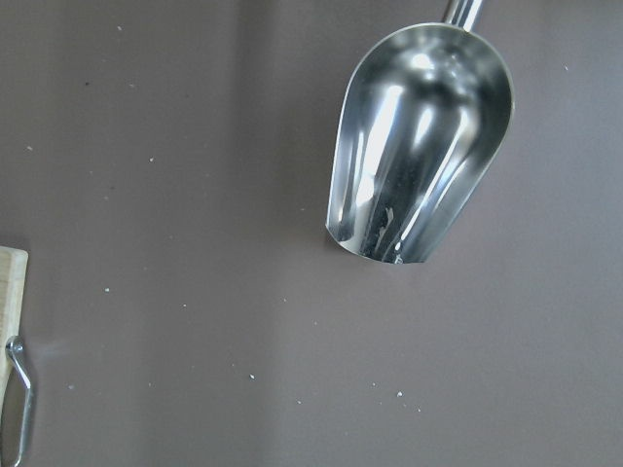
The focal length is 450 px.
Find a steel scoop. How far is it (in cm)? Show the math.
Pixel: (426, 111)
Endpoints: (343, 105), (496, 149)
Size in the image = sqrt((496 - 343)^2 + (149 - 105)^2) = 159 px
Actual size: about 9.6 cm
Distance = focal length * actual size / size in the image = 450 * 9.6 / 159 = 27.2 cm
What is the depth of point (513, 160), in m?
0.301
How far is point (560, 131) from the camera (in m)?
0.299
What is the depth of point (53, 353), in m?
0.317
